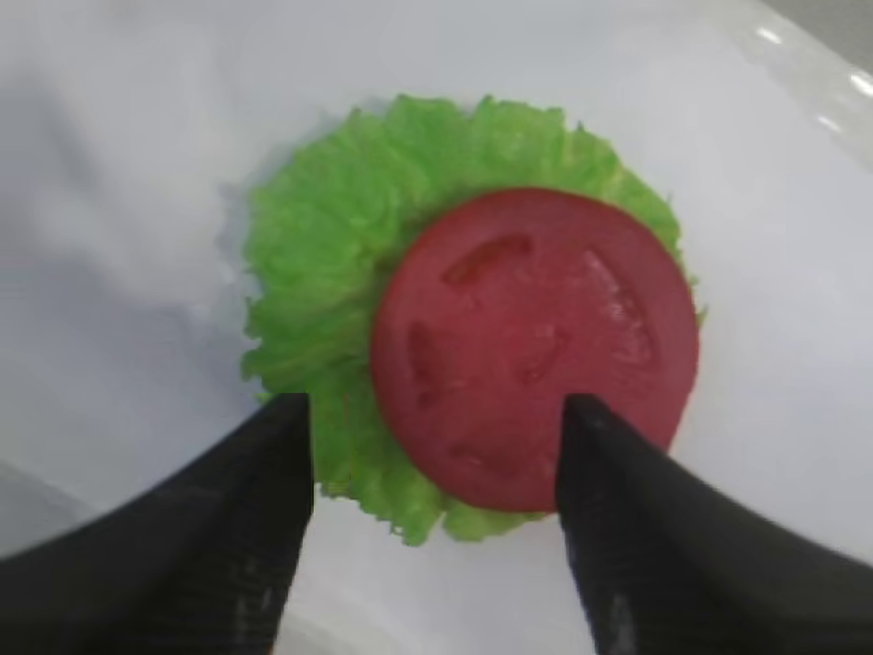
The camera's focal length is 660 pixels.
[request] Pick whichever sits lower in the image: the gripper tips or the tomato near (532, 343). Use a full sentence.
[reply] The gripper tips are lower in the image.
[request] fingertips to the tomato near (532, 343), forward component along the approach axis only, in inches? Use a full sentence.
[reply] Along where the gripper points, the separation between its tips and the tomato near (532, 343) is 1.7 inches.
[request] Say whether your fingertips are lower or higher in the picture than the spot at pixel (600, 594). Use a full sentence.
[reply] In the picture, the fingertips appear higher than the spot at pixel (600, 594).
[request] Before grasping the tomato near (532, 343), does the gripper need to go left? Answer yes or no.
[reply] No.
